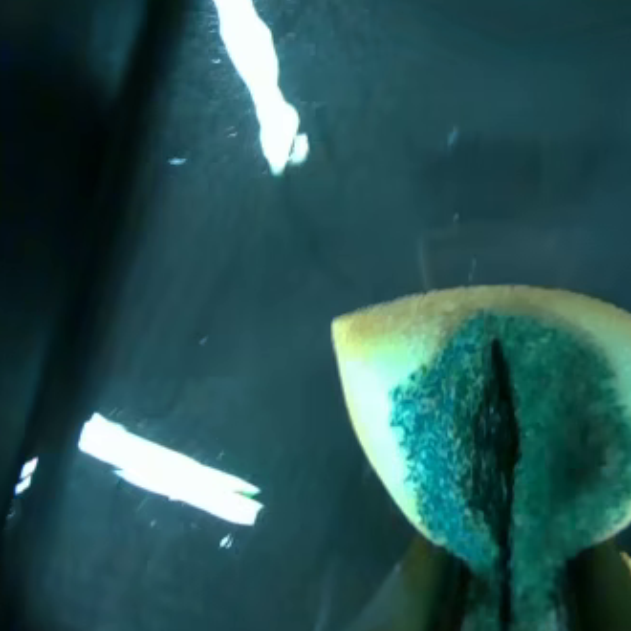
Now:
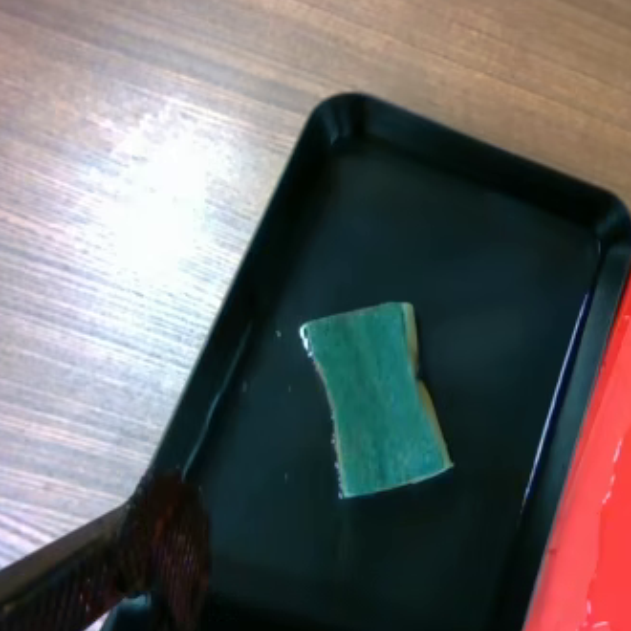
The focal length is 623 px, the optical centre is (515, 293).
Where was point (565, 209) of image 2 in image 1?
out of view
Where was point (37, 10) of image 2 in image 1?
out of view
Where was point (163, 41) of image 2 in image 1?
out of view
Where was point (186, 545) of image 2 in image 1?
on the gripper
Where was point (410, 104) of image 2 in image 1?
out of view
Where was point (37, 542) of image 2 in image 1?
out of view
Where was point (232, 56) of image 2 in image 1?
out of view
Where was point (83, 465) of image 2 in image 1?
out of view
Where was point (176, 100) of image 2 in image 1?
out of view
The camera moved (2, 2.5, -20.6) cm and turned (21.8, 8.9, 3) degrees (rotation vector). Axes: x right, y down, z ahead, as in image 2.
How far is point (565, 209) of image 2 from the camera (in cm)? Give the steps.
Match in image 1: out of view, so can't triangulate
Estimated depth ≈ 36.9 cm
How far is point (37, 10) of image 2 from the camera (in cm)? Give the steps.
Match in image 1: out of view, so can't triangulate
Estimated depth ≈ 34.1 cm
